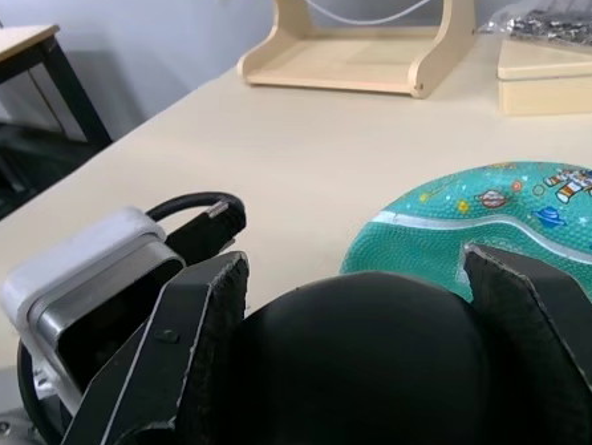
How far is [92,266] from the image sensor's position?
0.148 m

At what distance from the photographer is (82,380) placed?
0.486 ft

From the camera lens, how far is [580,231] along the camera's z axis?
20.4 cm

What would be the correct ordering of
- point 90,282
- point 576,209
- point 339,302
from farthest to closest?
1. point 576,209
2. point 90,282
3. point 339,302

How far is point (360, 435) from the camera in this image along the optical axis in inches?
2.53

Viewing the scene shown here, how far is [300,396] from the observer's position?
0.069m

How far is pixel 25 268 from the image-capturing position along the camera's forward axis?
14.9cm

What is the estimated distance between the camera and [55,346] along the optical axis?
0.456ft

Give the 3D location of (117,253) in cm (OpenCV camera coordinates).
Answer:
(-5.2, 0.9, 15.1)

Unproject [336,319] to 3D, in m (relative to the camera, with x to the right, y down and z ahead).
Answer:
(0.006, 0.015, 0.078)

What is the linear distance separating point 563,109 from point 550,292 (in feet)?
1.650

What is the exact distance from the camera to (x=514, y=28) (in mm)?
545

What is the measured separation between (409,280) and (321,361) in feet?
0.079

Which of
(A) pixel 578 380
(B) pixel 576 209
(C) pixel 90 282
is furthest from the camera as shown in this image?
(B) pixel 576 209

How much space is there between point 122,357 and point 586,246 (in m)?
0.195

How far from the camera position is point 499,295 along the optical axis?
0.079 m

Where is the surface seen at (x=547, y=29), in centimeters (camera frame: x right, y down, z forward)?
(25.7, -19.7, 52.3)

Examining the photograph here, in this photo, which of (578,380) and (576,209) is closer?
(578,380)

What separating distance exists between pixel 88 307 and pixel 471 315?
10.3cm

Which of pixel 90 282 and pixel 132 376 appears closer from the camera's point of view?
pixel 132 376

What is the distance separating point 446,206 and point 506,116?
1.072 feet

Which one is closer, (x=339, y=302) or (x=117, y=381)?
(x=117, y=381)

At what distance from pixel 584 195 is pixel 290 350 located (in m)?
0.180
